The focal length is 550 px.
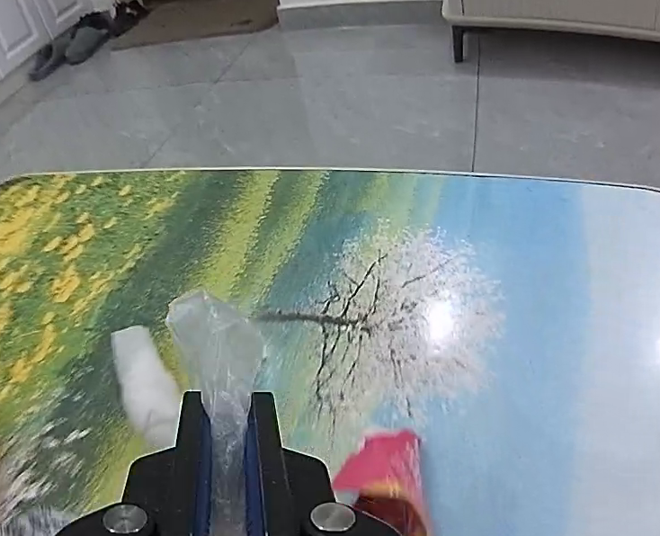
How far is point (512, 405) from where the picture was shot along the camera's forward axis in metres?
0.23

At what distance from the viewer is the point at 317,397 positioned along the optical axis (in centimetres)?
25.2

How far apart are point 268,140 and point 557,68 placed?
2.726 feet

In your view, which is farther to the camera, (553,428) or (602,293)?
(602,293)

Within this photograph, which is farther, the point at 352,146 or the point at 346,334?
the point at 352,146

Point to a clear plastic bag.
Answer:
[215,347]

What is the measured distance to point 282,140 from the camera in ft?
4.29

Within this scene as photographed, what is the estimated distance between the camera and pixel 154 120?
151.8 centimetres

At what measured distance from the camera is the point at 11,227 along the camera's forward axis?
1.305ft

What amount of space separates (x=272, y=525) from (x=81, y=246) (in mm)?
336

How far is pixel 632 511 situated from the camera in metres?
0.19

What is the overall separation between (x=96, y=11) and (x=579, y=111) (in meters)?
2.27

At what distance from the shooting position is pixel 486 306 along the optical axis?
0.897ft

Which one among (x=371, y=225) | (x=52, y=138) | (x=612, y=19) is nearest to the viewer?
(x=371, y=225)

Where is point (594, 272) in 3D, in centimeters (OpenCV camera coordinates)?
(14.4, 0.2, 27.5)

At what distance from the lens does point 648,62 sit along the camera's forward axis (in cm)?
135.8

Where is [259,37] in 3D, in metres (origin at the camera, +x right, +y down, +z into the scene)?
(-0.228, -0.819, 1.845)

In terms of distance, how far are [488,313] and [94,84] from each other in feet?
6.50
